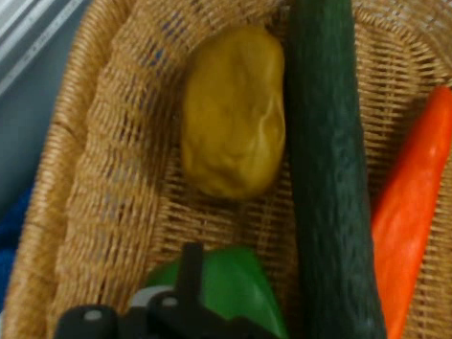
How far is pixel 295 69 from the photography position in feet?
0.965

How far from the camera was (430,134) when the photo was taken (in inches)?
12.09

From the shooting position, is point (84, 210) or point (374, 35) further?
point (374, 35)

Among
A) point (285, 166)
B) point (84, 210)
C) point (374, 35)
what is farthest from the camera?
point (374, 35)

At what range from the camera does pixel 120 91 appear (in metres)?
0.310

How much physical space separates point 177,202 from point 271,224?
0.175 feet

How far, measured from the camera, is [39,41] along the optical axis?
1.591 feet

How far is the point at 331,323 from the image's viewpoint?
23.5 centimetres

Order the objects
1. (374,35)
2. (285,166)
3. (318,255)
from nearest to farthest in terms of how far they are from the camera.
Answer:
(318,255)
(285,166)
(374,35)

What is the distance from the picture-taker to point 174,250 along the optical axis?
31.3 cm

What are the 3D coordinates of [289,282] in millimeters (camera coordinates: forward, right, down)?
(308, 33, 60)

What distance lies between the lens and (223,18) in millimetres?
345

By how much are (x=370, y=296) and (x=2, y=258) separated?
0.414m

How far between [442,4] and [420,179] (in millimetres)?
111

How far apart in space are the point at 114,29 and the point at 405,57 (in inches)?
6.72

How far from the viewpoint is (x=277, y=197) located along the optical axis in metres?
0.322

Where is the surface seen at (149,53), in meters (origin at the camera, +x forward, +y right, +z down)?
(0.326, -0.043, -0.065)

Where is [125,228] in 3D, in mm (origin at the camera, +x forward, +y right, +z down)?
(308, -53, 31)

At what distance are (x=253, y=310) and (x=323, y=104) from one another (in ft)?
0.339

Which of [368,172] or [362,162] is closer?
[362,162]

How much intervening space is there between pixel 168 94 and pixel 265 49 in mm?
72

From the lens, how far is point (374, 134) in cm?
33.1

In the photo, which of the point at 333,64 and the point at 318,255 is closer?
the point at 318,255
